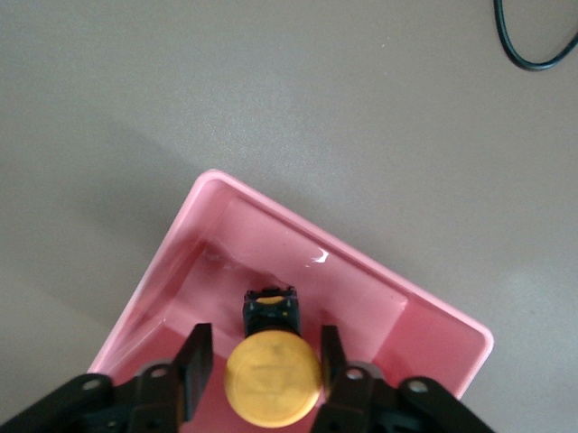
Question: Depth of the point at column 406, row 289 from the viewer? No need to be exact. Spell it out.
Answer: Seventeen centimetres

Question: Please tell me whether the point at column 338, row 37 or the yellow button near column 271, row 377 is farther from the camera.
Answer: The point at column 338, row 37

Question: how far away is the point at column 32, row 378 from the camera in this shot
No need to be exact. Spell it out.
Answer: Twenty-one centimetres

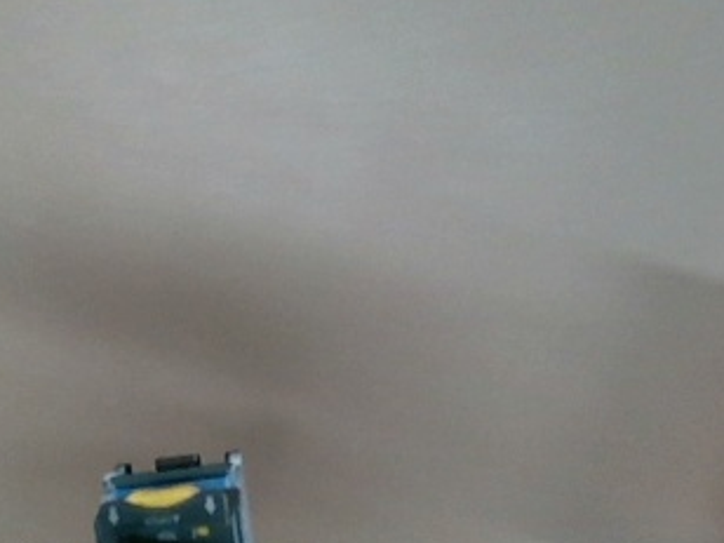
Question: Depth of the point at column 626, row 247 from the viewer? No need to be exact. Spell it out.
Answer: Thirty-four centimetres

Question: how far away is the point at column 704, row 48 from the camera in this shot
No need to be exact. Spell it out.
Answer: Thirty-three centimetres

